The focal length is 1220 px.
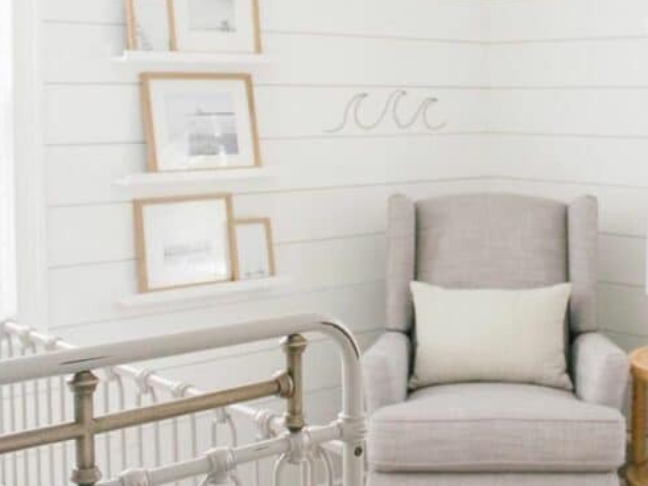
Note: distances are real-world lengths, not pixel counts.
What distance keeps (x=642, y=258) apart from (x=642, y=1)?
82 cm

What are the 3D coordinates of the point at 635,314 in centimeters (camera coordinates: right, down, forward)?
(102, 23, 399)

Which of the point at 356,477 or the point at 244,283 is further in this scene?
the point at 244,283

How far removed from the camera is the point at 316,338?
3.89 m

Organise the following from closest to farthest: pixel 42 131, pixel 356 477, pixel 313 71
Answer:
pixel 356 477, pixel 42 131, pixel 313 71

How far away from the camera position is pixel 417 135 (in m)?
4.13

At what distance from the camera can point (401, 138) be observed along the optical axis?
408 cm

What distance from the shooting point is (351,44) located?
3.90 metres

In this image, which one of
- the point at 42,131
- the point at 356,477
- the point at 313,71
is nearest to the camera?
the point at 356,477

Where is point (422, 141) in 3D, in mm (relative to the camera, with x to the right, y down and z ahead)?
(338, -345, 4152)

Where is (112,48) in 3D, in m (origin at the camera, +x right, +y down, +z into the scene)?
(-0.57, -0.53, 3.29)

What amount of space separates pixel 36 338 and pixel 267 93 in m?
1.44

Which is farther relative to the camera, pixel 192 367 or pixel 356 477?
pixel 192 367

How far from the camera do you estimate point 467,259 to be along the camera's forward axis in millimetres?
3774

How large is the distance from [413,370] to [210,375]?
23.8 inches

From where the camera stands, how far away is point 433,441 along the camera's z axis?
10.3 ft

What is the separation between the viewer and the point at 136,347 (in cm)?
163

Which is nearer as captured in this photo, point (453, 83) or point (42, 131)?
point (42, 131)

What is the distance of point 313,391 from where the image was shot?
12.9 feet

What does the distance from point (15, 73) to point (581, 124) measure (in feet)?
6.29

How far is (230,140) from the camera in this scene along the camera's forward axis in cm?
354

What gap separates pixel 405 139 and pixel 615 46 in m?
0.74

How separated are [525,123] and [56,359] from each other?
116 inches
